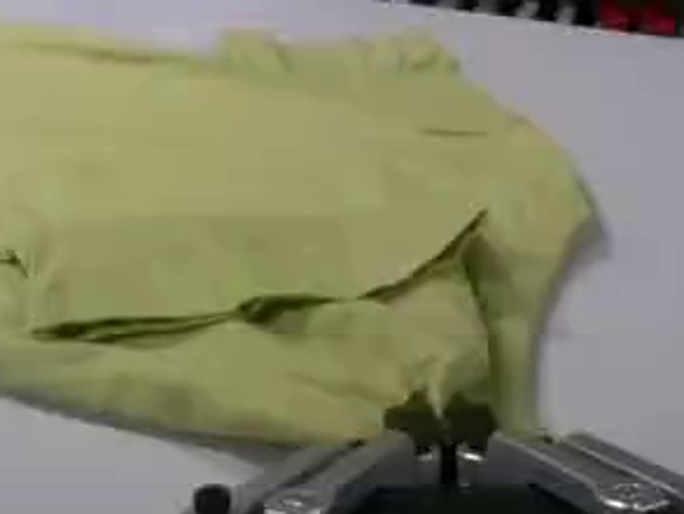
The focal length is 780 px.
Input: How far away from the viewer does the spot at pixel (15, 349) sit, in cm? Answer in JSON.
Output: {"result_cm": 26}
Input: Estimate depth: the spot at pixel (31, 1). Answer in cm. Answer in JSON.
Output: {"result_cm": 59}
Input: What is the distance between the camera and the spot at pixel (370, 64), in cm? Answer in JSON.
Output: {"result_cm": 50}
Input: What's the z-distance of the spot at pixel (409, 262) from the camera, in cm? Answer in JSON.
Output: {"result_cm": 30}
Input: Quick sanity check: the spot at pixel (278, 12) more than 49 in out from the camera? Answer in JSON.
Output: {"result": false}
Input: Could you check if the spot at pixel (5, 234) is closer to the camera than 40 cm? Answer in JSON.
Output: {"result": true}
